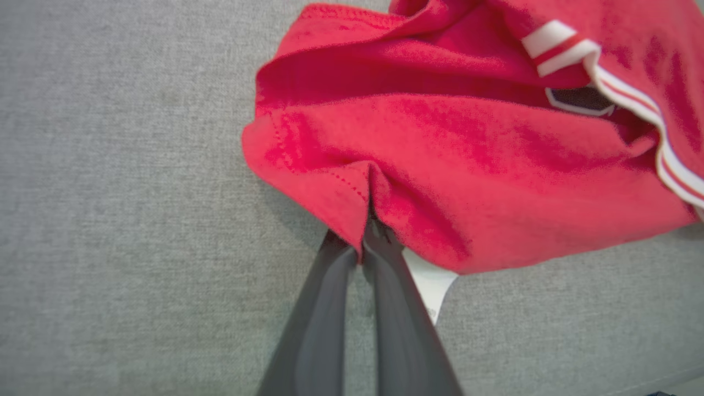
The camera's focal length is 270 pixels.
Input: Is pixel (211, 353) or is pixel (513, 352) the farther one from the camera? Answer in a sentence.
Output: In this photo, of pixel (211, 353) and pixel (513, 352), the more distant one is pixel (513, 352).
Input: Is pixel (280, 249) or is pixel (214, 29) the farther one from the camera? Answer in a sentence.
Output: In this photo, of pixel (280, 249) and pixel (214, 29), the more distant one is pixel (214, 29).
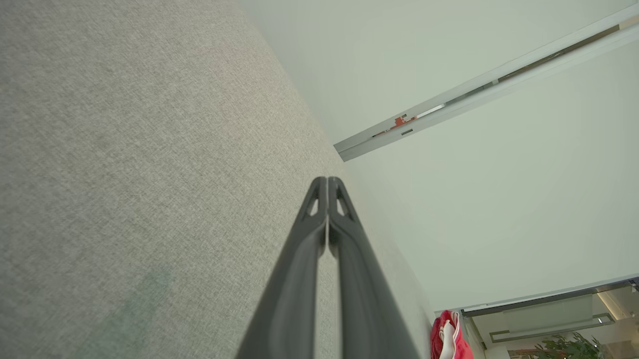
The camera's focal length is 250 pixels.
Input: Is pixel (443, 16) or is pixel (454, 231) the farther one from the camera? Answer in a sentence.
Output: In this photo, of pixel (443, 16) and pixel (454, 231), the more distant one is pixel (454, 231).
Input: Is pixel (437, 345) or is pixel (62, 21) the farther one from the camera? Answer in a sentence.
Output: In this photo, of pixel (437, 345) and pixel (62, 21), the more distant one is pixel (437, 345).
